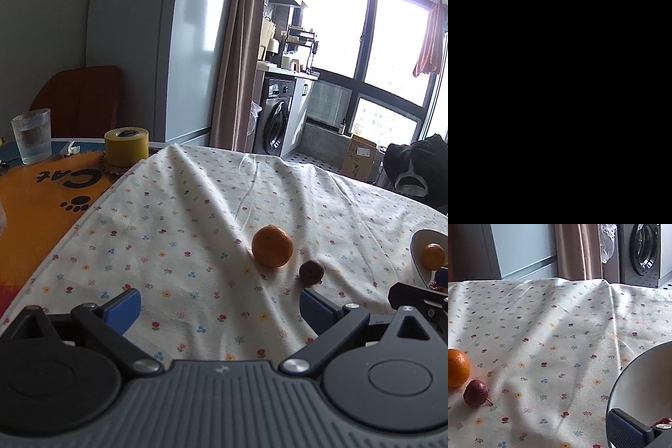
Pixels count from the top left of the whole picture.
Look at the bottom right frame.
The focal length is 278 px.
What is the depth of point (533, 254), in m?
1.11
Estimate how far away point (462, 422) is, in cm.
25.4
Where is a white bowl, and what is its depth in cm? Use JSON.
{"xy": [635, 374], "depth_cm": 22.3}
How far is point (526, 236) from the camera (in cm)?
105.8
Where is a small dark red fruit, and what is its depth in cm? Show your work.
Position in the image: (476, 393)
Endpoints: (472, 380), (480, 407)
Span in pixels = sqrt((480 - 472)**2 + (407 - 380)**2) = 28 px
Real span ~ 2.7 cm
Depth = focal length * real span / span in pixels = 278 * 2.7 / 28 = 26.8 cm
